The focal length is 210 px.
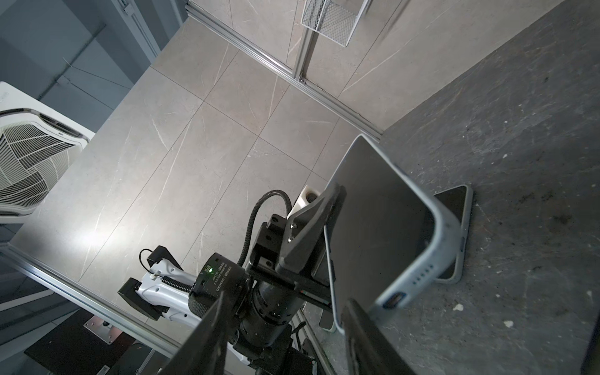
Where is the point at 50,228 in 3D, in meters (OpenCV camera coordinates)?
(-0.783, 0.127, 0.694)

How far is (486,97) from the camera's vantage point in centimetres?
40.4

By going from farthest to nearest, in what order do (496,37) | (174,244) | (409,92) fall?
(174,244) → (409,92) → (496,37)

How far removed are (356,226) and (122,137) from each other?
0.928m

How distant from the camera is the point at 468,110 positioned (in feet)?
1.421

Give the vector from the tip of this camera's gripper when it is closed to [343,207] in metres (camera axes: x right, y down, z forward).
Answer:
(0.045, -0.036, 0.071)

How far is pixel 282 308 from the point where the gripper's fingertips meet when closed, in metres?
0.141

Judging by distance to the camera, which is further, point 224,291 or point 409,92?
point 409,92

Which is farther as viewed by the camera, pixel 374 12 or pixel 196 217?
pixel 196 217

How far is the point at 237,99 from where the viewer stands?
0.851 meters

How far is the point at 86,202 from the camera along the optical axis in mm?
720

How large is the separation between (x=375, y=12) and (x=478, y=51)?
26.0 cm

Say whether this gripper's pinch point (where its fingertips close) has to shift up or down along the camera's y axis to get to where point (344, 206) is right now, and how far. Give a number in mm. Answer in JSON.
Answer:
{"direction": "up", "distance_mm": 37}

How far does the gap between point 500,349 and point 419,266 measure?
246 millimetres

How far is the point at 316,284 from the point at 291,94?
83.2cm

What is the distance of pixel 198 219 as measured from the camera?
0.761 meters

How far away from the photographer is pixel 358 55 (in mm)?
668

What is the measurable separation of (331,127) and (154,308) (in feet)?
2.643

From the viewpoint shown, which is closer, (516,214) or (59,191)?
(516,214)

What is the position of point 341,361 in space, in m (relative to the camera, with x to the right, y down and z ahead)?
(0.103, 0.310, 0.400)

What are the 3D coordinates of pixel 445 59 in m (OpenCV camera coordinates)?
(0.412, -0.312, 0.545)

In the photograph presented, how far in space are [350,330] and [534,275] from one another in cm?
26.2

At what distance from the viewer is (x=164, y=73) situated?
825 millimetres

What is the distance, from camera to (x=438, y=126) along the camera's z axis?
1.643ft

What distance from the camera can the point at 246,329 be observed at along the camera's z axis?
0.794ft

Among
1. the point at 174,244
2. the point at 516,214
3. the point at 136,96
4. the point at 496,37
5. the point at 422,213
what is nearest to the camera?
the point at 422,213

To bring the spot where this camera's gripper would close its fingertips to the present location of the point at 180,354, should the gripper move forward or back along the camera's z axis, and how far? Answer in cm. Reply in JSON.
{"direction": "back", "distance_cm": 3.2}
